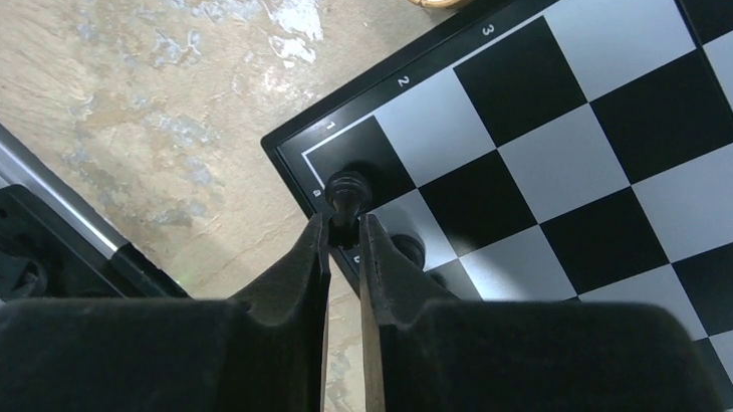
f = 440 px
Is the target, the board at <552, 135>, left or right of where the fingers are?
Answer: right
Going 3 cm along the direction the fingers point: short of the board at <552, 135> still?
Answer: no
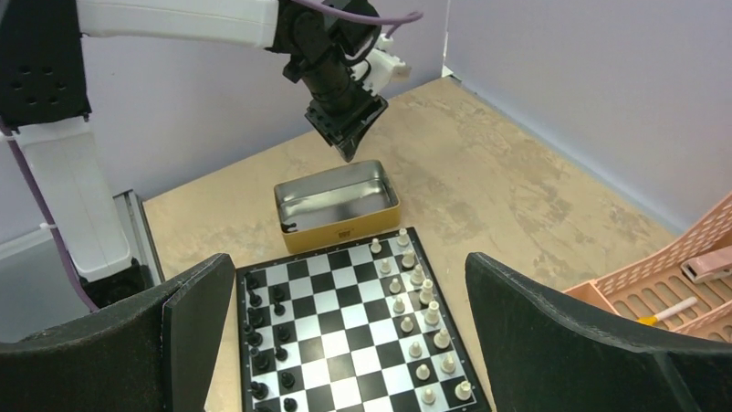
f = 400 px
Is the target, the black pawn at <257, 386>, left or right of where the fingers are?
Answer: left
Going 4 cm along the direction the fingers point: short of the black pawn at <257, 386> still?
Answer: yes
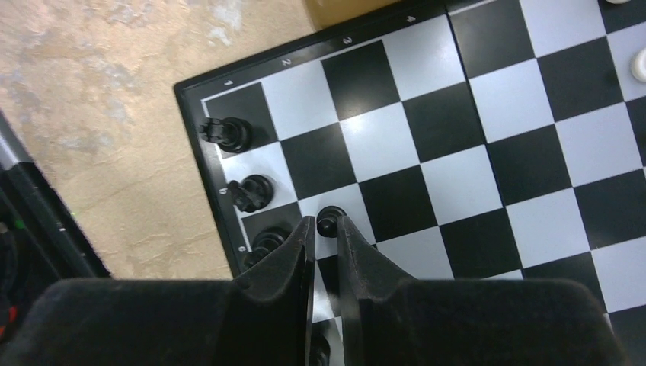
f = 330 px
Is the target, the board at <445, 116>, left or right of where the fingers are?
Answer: right
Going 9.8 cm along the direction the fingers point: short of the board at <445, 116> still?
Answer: no
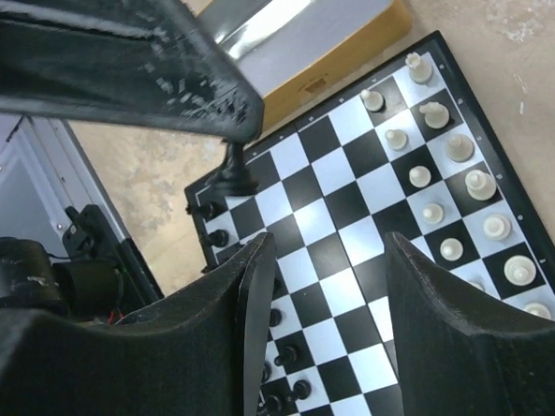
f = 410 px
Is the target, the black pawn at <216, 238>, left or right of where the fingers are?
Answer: left
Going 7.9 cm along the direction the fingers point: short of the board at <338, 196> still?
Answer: yes
